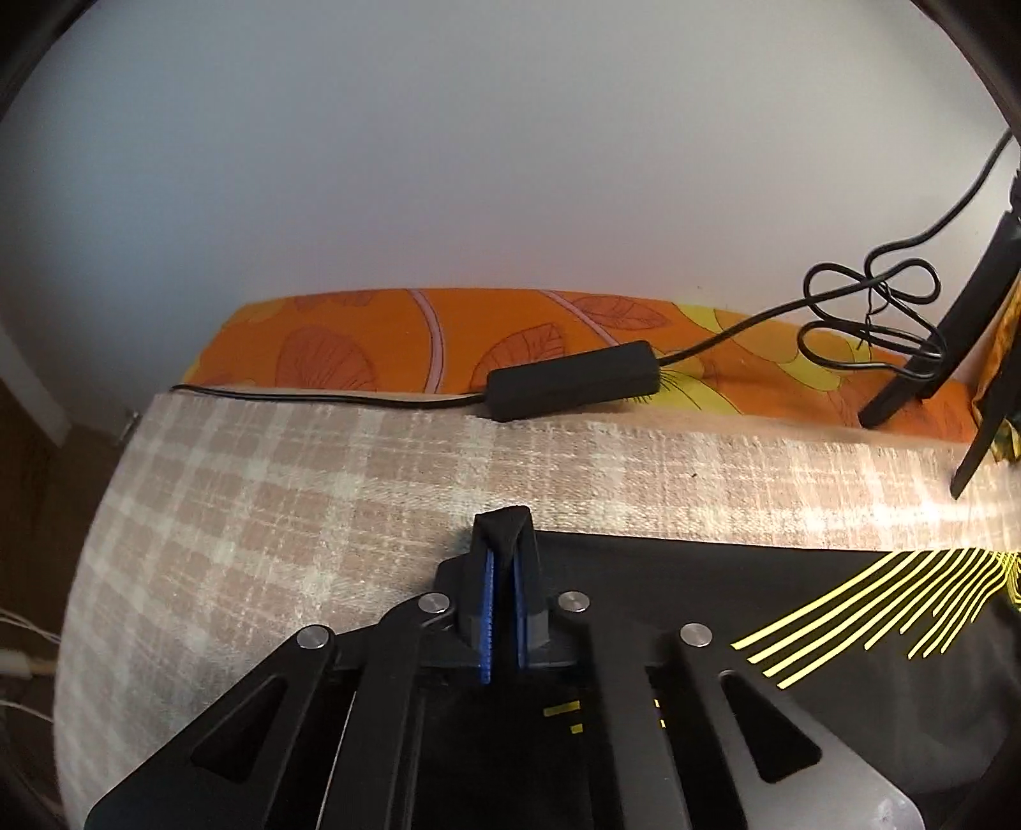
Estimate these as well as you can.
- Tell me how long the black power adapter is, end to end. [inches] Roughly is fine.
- roughly 3 inches
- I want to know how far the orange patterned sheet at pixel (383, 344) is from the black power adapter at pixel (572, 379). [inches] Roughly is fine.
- roughly 5 inches
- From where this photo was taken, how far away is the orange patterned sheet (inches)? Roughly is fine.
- roughly 9 inches
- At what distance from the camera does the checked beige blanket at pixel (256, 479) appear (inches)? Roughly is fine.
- roughly 6 inches
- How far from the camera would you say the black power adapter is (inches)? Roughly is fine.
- roughly 7 inches
